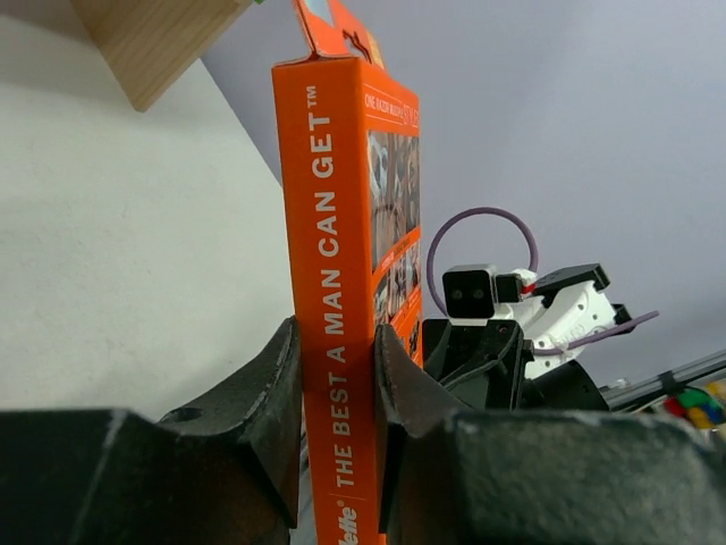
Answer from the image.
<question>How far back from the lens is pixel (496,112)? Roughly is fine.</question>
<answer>I'd estimate 77 cm.</answer>
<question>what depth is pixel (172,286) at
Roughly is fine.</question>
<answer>About 49 cm.</answer>
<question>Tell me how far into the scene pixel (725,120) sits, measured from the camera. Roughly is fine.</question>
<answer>Looks like 69 cm.</answer>
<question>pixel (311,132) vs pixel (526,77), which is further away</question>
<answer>Farther: pixel (526,77)</answer>
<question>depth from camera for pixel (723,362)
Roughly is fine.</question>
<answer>Its depth is about 83 cm.</answer>
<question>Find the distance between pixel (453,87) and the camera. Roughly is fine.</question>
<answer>Its depth is about 78 cm.</answer>
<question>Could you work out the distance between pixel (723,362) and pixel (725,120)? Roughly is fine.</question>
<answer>It comes to 44 cm.</answer>
